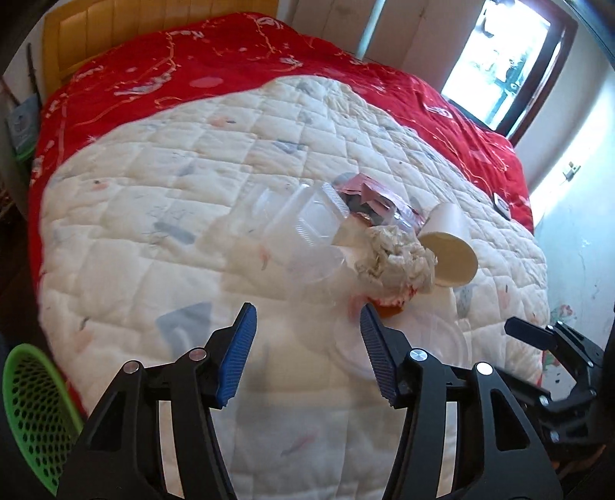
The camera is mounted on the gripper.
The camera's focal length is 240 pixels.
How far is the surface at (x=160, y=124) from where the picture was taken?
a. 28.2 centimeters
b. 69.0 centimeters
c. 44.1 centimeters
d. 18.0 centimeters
a.
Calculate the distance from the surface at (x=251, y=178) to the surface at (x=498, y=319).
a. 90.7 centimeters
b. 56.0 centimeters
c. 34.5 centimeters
c.
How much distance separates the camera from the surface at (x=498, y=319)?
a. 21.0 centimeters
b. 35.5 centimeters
a.
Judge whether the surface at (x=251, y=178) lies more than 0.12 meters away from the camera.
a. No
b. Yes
b.
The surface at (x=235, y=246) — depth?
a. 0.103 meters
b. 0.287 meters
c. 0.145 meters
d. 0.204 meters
d.
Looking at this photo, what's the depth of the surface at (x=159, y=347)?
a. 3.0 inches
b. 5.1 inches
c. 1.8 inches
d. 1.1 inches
b.
